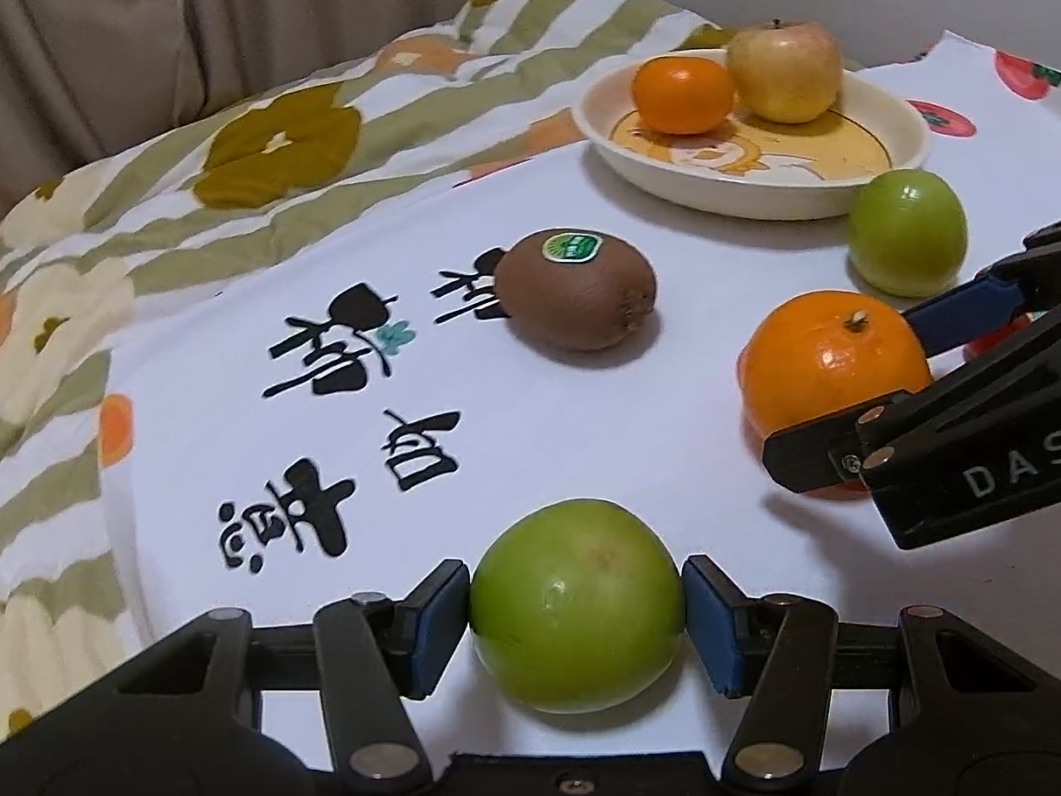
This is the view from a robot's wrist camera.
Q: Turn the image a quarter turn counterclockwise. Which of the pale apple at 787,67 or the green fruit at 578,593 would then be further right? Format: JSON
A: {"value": "the green fruit"}
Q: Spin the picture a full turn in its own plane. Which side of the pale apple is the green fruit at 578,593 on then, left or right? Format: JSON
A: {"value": "left"}
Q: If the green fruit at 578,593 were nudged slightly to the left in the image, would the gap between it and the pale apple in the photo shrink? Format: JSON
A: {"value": "no"}
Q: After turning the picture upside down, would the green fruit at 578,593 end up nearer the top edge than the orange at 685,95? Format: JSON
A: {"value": "yes"}
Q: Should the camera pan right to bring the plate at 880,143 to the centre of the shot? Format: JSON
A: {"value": "yes"}
